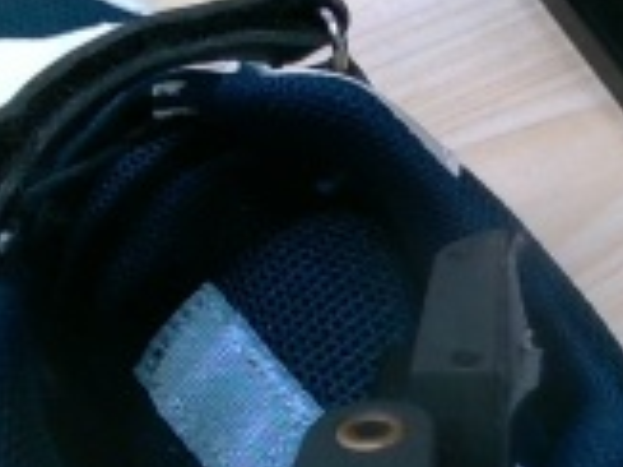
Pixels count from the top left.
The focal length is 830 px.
The sneaker located at (166, 289) is at a depth of 179mm.
The range from the camera to the spot at pixel (177, 273) is 178mm.
The distance from the camera to the spot at pixel (326, 208) comes out to 175mm.
